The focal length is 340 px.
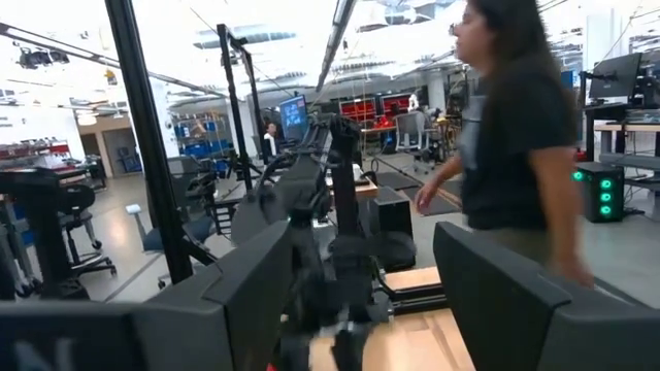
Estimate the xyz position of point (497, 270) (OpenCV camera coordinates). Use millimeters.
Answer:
(37, 19, 72)

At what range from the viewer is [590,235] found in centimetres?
274.3

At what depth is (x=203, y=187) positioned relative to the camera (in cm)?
192.2

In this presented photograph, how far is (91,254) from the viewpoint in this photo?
3378mm

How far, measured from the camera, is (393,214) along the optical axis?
2.50 metres

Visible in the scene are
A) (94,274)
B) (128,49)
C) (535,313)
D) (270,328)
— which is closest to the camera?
(535,313)

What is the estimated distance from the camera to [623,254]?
2377 mm

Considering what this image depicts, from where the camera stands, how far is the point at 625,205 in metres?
3.14

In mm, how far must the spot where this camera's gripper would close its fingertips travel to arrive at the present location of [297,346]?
291

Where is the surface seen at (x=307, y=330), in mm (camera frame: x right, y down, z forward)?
(-22, 156, 349)

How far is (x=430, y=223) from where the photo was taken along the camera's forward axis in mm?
3540

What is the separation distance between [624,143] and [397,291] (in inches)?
147.07

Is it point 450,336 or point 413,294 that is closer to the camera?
point 450,336

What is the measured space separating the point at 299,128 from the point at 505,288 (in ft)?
11.07

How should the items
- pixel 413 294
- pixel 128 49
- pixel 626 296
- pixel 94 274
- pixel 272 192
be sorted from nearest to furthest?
1. pixel 272 192
2. pixel 128 49
3. pixel 413 294
4. pixel 626 296
5. pixel 94 274

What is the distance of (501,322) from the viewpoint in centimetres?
7.0

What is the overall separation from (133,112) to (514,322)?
2.275ft

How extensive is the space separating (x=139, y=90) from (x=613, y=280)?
8.966 ft

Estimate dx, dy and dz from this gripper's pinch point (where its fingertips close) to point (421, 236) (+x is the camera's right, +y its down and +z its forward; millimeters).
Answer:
(896, 505, 3118)

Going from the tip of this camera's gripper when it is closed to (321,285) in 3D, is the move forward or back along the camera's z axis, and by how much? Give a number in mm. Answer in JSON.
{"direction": "forward", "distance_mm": 269}

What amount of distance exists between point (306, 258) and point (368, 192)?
1.56 meters

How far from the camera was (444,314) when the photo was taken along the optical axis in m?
0.68

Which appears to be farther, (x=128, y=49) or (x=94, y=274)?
(x=94, y=274)

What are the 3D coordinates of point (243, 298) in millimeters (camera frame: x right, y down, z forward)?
(-17, 24, 67)

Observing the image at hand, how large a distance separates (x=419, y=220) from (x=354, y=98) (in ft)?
8.08

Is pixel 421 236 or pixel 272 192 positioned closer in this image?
pixel 272 192

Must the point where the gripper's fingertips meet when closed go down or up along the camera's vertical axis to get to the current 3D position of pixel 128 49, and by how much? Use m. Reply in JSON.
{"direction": "up", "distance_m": 0.259}
